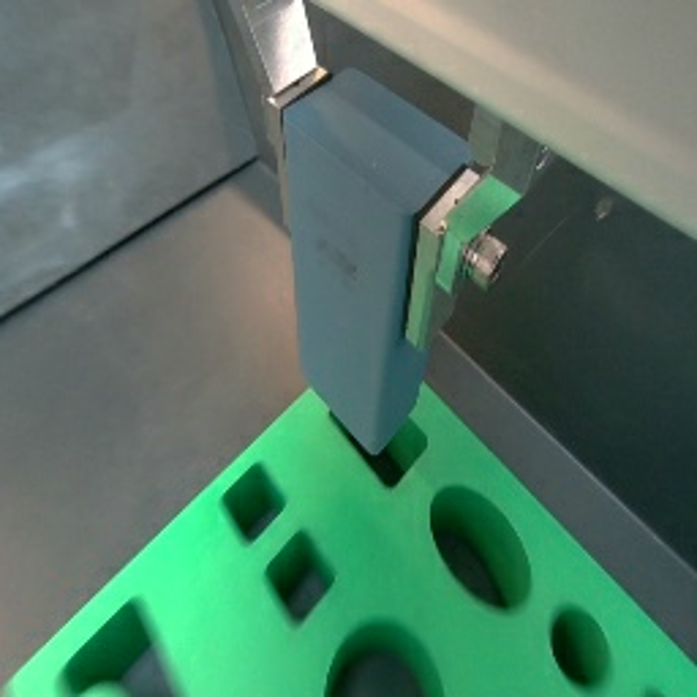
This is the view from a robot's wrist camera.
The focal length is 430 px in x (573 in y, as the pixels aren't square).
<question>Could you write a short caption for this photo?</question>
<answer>A robot gripper holds a blue-grey block over a rectangular hole in a green board.</answer>
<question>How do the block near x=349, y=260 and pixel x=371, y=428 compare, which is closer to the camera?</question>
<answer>Checking the block near x=349, y=260 against pixel x=371, y=428, the one with less depth is the block near x=349, y=260.</answer>
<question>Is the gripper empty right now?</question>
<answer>No, it's holding something.</answer>
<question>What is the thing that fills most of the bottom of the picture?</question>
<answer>It's a bright green board with holes of different shapes cut into it.</answer>
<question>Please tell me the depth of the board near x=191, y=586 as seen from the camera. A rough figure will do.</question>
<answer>The distance between the lens and the board near x=191, y=586 is 20 cm.</answer>
